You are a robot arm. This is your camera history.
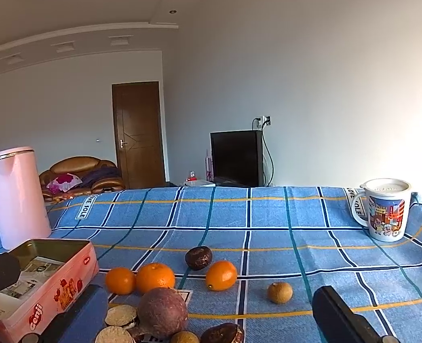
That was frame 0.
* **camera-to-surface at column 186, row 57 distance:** 3272 millimetres
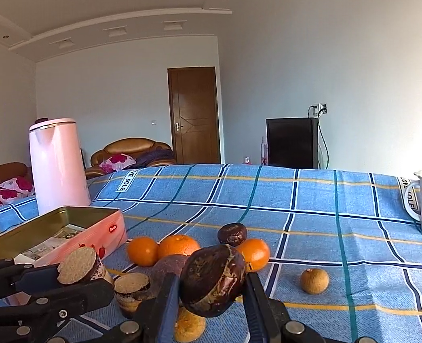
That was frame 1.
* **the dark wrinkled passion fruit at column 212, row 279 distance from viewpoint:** 100 millimetres
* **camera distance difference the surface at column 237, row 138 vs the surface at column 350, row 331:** 3726 millimetres
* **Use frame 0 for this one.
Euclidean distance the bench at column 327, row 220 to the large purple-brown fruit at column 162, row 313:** 375 millimetres
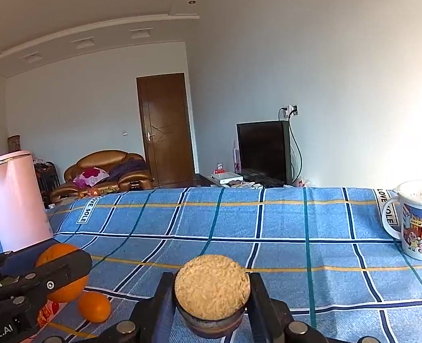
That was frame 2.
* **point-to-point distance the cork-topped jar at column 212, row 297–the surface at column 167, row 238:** 328 millimetres
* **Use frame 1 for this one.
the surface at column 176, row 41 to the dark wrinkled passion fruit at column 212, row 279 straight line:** 4870 millimetres
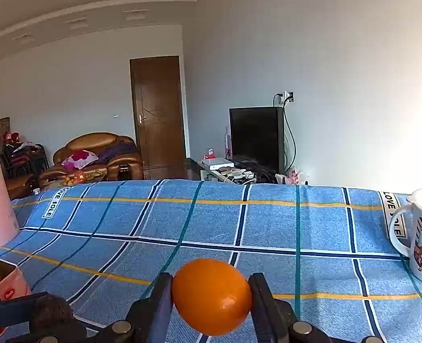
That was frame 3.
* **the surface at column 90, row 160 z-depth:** 3232 millimetres
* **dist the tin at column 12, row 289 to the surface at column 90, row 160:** 3399 millimetres
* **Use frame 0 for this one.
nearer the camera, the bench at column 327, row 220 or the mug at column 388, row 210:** the mug
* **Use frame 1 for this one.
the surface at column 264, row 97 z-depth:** 2719 millimetres
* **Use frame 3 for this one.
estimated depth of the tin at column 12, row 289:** 184 millimetres
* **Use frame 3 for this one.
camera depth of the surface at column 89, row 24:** 3283 millimetres
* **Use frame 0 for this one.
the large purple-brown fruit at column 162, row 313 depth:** 176 millimetres
